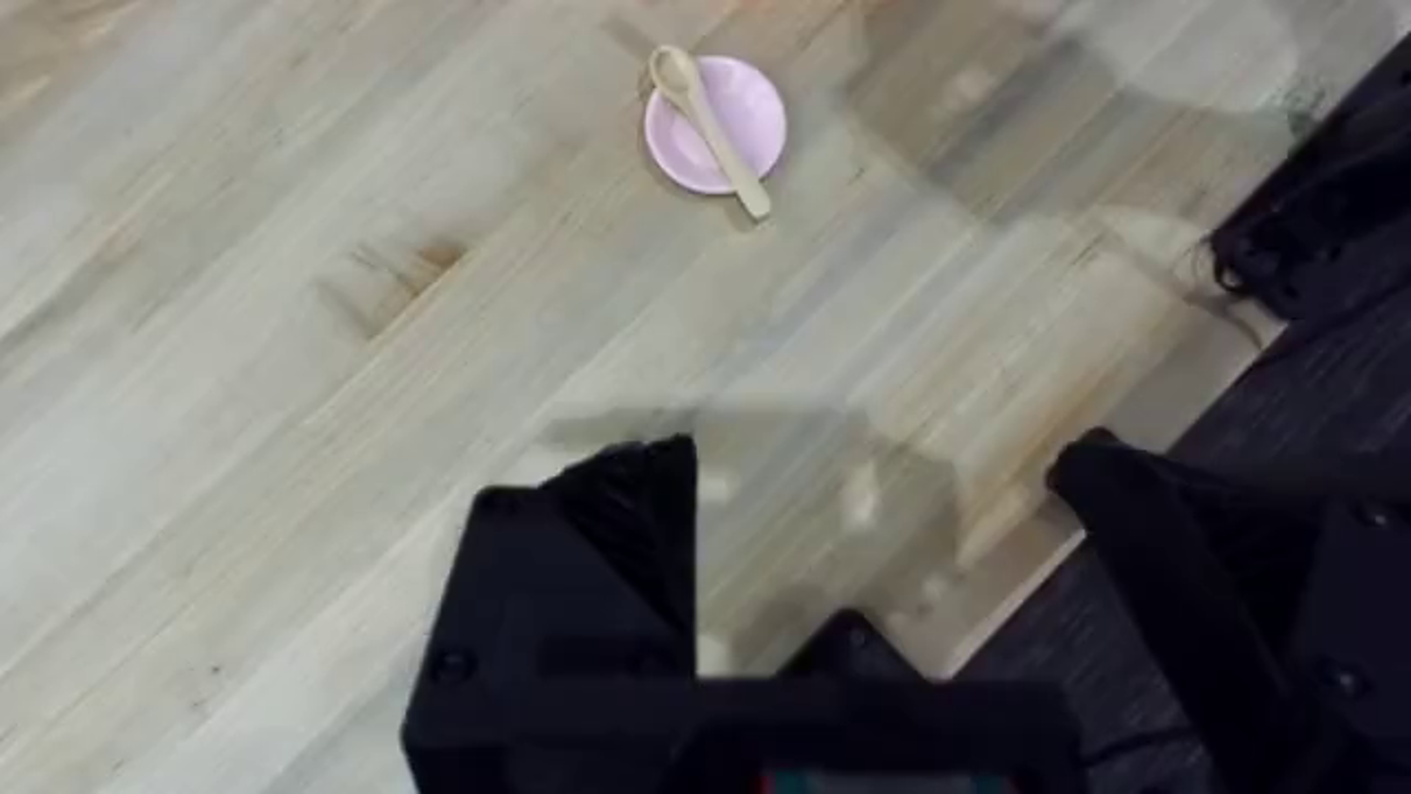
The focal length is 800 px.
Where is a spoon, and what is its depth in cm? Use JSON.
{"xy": [711, 129], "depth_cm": 45.1}
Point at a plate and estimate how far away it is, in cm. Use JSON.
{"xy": [750, 109], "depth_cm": 45.5}
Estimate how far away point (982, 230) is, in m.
0.465
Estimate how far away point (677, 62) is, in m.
0.447
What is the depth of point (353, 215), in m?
0.446
